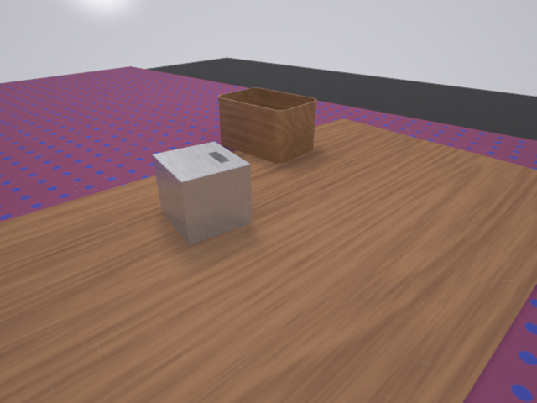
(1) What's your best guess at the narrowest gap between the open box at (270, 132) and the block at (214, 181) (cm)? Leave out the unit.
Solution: 11
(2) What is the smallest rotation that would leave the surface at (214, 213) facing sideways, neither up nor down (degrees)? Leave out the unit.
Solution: 0
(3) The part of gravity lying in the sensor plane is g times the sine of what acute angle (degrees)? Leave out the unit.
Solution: 61
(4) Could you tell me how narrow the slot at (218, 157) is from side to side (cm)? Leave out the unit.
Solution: 1
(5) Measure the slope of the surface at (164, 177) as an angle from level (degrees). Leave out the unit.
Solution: 90
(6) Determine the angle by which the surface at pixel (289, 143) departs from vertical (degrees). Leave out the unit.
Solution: 0
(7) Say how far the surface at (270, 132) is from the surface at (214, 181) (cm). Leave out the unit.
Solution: 17
